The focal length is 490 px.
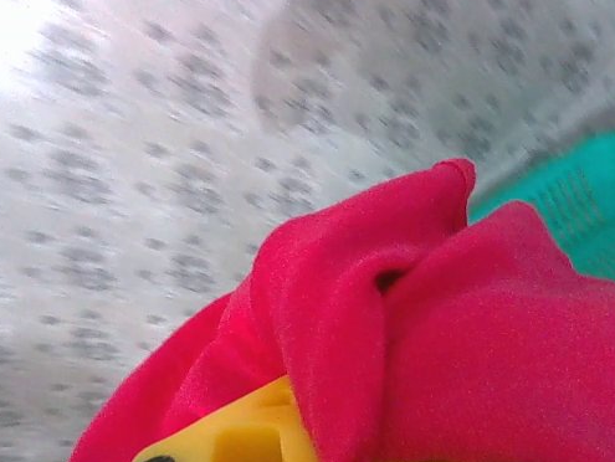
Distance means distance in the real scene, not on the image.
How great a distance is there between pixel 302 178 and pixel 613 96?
1.089 ft

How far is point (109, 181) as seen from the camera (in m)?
0.376

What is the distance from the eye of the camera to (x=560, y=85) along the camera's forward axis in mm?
447

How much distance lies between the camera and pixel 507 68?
42.1 cm

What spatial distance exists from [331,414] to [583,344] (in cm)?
3.7

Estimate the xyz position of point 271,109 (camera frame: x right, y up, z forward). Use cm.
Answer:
(-2.8, 9.5, 38.1)

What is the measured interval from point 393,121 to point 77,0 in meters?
0.250

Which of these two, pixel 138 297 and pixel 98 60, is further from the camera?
pixel 138 297

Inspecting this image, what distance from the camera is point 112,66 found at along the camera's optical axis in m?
0.332

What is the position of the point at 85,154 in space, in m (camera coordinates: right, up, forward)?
(-0.162, 0.056, 0.360)

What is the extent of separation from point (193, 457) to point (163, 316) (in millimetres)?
419

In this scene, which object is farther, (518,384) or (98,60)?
(98,60)

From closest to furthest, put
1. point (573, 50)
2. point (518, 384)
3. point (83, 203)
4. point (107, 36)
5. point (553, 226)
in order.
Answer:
point (518, 384), point (107, 36), point (83, 203), point (573, 50), point (553, 226)

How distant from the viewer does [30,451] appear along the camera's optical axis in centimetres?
51.2

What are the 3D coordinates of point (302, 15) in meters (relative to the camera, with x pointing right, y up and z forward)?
(-0.004, 0.156, 0.347)

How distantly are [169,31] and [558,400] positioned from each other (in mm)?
335

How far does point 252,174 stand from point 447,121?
0.183m

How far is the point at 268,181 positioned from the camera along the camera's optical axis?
416 mm

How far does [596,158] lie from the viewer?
1.466ft

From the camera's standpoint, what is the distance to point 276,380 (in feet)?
0.290

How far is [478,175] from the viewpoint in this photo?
0.479 m

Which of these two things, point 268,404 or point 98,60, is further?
point 98,60

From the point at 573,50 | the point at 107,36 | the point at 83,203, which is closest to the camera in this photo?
the point at 107,36
